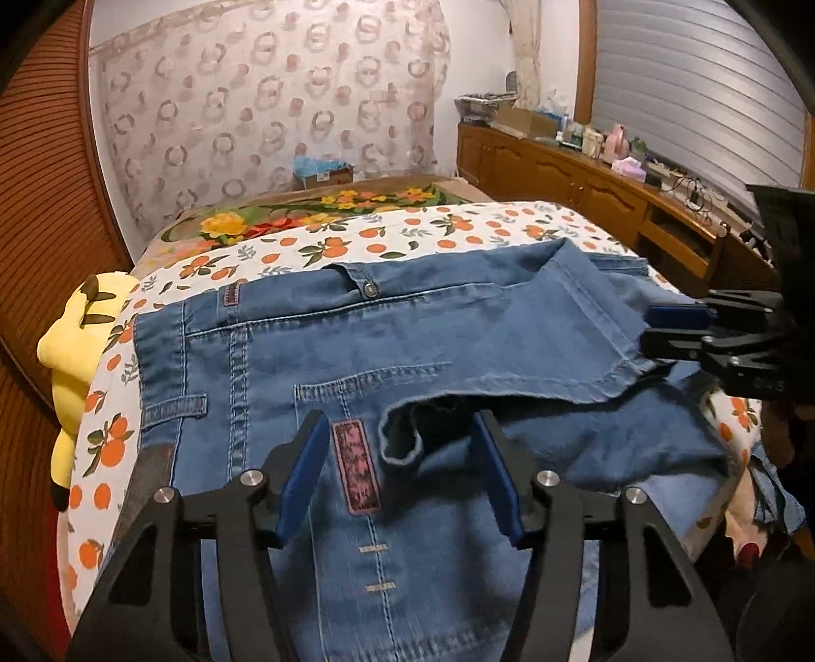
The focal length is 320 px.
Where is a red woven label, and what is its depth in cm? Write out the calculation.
Position in the image: (356, 466)
Edges: (339, 471), (373, 463)
Span in the image = √((373 − 339)² + (471 − 463)²) = 35 px
Actual span ≈ 1.6 cm
Distance from the camera = focal length × actual span ÷ span in the image = 320 × 1.6 ÷ 35 = 14.6 cm
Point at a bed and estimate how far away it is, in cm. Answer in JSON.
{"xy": [458, 229], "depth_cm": 35.7}
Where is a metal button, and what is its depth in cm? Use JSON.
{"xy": [370, 290], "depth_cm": 20.8}
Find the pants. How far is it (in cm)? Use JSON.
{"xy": [407, 356], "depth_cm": 18.2}
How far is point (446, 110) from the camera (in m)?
1.72
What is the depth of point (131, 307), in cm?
26.1
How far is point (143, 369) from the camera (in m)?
0.16
